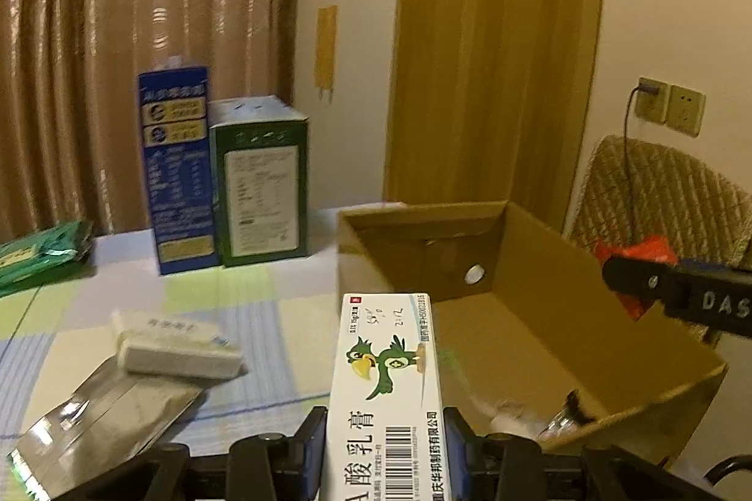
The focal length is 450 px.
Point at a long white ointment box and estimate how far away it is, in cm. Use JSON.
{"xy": [388, 399], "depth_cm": 14.3}
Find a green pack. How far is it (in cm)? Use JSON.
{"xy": [26, 259], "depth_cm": 48.3}
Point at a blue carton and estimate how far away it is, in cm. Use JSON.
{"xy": [175, 174], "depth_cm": 50.0}
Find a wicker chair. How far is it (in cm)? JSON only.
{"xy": [671, 204], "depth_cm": 70.6}
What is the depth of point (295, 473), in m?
0.10
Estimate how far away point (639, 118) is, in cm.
77.9
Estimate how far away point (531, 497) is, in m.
0.07
